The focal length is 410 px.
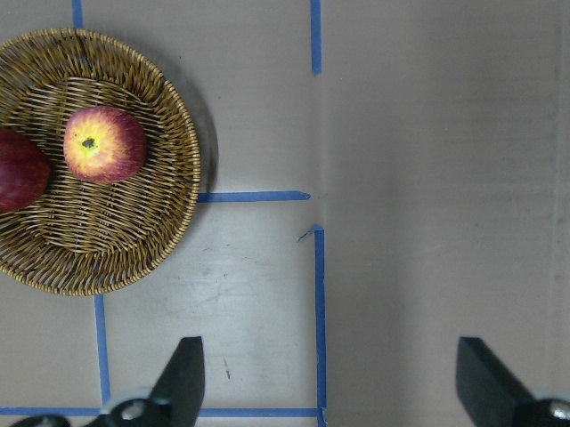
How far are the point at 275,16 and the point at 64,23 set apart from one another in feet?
0.691

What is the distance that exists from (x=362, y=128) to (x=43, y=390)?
1.446 feet

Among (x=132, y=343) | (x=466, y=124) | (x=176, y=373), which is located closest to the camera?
(x=176, y=373)

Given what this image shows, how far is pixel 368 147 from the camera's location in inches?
16.22

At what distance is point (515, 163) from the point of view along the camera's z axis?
41.0 centimetres

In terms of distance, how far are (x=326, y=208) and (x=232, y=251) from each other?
106mm

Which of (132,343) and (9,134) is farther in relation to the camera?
(132,343)

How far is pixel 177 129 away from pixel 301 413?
12.64 inches

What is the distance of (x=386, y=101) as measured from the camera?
40.7 cm

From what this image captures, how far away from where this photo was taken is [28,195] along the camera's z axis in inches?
15.00

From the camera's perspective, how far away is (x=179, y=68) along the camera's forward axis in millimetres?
410

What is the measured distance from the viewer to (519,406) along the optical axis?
0.356 feet

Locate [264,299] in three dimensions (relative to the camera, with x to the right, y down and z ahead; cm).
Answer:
(-2.6, 9.1, 42.9)

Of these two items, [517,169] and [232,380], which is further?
[232,380]

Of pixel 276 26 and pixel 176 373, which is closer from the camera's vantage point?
pixel 176 373

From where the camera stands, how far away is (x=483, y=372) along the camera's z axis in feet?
0.409

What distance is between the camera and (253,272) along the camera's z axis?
1.400 ft

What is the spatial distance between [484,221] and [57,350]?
468 millimetres

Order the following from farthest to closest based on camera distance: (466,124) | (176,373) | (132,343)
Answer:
1. (132,343)
2. (466,124)
3. (176,373)

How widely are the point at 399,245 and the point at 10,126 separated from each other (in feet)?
1.353

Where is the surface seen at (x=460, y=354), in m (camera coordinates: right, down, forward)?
(0.059, 0.049, 0.143)

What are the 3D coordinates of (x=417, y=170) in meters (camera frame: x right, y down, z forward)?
(0.129, -0.042, 0.413)

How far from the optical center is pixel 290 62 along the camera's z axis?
0.406 m
